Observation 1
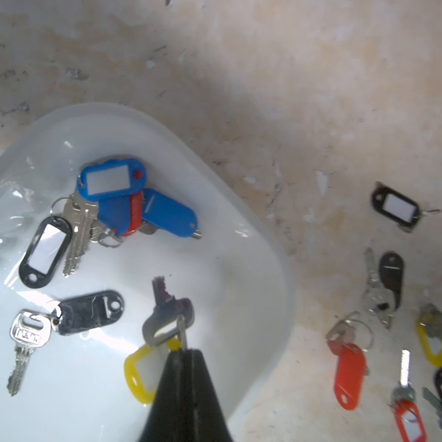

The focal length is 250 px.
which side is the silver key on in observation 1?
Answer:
Left
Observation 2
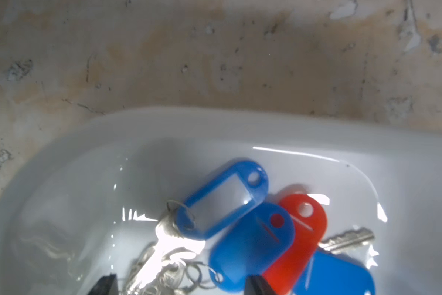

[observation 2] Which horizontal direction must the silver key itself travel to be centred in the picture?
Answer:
Left
